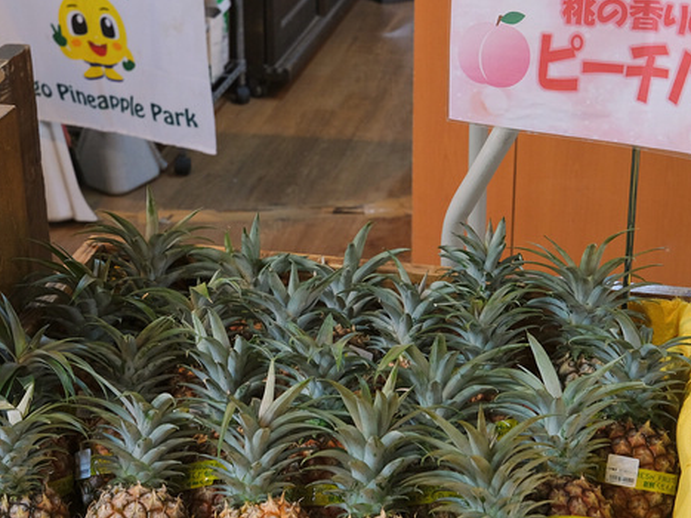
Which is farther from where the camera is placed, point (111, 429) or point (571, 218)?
point (571, 218)

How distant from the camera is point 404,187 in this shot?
4.06m

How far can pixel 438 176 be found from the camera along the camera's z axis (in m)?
2.96

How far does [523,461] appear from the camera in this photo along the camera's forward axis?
1.32 metres

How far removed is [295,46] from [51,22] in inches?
73.2

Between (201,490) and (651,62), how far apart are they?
0.84m

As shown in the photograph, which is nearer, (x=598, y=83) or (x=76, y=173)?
(x=598, y=83)

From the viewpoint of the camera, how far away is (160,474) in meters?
1.37

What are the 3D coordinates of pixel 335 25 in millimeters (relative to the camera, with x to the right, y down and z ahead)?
(-53, -1172, 5680)

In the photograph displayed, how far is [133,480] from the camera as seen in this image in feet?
4.45

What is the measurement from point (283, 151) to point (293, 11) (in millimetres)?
955

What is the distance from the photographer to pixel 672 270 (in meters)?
2.98

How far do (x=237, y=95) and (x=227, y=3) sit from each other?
1.65 ft

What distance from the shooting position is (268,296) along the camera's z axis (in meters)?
1.60

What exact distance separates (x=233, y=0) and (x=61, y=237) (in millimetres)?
1499

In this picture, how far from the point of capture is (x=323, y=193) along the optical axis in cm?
399

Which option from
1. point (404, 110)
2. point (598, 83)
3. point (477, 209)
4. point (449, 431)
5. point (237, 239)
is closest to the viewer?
point (449, 431)

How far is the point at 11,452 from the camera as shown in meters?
1.35

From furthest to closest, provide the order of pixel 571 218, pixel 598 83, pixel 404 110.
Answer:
pixel 404 110 → pixel 571 218 → pixel 598 83

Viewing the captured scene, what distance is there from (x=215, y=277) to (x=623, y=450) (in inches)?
24.1

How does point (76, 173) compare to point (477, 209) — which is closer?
point (477, 209)

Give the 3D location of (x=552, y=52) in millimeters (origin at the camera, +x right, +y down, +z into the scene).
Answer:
(294, -293, 1611)

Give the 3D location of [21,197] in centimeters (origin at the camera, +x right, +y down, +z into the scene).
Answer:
(-50, -9, 172)
